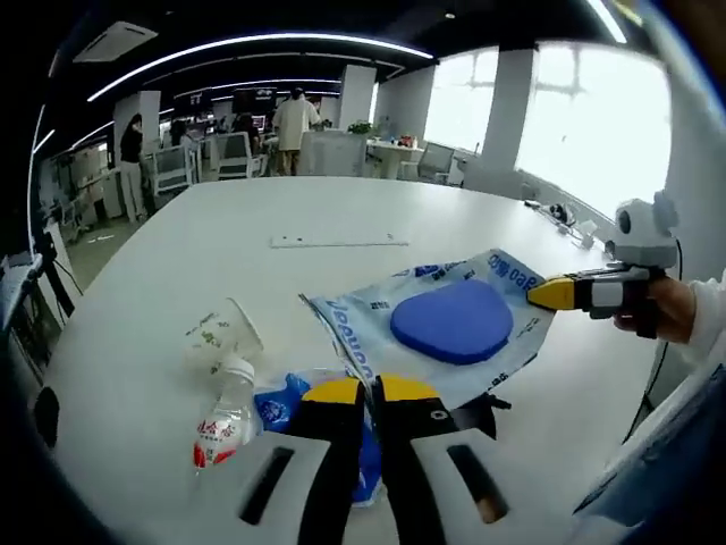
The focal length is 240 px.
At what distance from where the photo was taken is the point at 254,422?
0.478 feet

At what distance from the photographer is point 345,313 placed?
0.490 feet

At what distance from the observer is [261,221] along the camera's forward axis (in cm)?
52.8

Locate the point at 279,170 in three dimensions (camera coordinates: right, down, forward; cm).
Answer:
(-107.6, -117.5, 252.4)

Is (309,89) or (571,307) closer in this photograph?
(571,307)

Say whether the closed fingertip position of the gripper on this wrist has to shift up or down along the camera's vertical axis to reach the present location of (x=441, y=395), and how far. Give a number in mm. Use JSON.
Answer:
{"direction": "down", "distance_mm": 19}

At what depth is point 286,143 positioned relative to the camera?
2.26 metres

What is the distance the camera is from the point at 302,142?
4.812ft

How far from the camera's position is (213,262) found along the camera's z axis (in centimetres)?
37.2

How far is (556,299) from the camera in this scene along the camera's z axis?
0.546 ft

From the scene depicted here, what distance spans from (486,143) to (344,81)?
397.2 centimetres

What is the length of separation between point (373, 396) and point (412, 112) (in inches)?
213.96

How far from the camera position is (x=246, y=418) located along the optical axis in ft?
0.46

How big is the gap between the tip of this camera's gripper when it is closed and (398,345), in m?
0.03

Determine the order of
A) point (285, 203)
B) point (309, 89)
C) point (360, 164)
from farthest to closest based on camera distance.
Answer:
point (309, 89)
point (360, 164)
point (285, 203)

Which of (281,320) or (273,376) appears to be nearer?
(273,376)

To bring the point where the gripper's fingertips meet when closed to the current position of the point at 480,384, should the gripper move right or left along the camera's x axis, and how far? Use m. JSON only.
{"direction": "right", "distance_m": 0.069}

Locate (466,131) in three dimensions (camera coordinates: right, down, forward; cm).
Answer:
(145.3, -209.6, 296.9)

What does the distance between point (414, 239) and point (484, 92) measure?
3408 millimetres

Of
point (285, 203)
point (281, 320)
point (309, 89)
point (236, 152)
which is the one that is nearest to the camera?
point (281, 320)

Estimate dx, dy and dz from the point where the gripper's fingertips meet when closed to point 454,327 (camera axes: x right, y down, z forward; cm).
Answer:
(5.9, -1.2, 2.7)

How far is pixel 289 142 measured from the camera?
2.25 meters

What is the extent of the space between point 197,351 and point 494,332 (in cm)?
25.5

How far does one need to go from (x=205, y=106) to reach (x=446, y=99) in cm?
380.1

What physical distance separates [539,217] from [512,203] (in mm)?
175

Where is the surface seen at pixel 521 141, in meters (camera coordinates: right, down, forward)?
(1.714, -1.463, 2.036)

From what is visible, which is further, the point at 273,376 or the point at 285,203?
the point at 285,203
